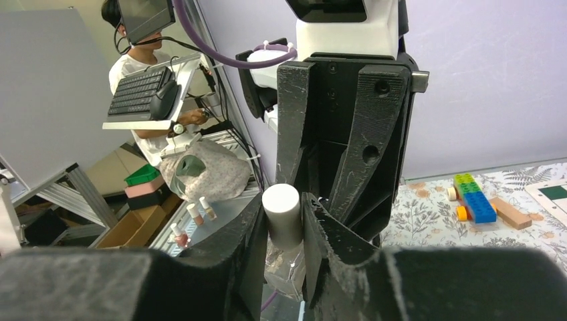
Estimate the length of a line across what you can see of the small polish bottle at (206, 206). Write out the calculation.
Actual size ≈ 7.3 cm
Opposite edges: (200, 197), (214, 219)
Apparent size = √((214 - 200)² + (219 - 197)²) = 26 px
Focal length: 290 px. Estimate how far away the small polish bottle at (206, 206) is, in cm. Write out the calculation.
Depth = focal length × actual size / apparent size = 290 × 7.3 / 26 = 81.4 cm
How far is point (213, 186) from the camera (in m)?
0.829
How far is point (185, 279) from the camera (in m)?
0.038
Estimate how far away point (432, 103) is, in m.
0.679
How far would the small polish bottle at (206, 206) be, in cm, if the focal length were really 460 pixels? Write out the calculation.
Depth = focal length × actual size / apparent size = 460 × 7.3 / 26 = 129.2 cm
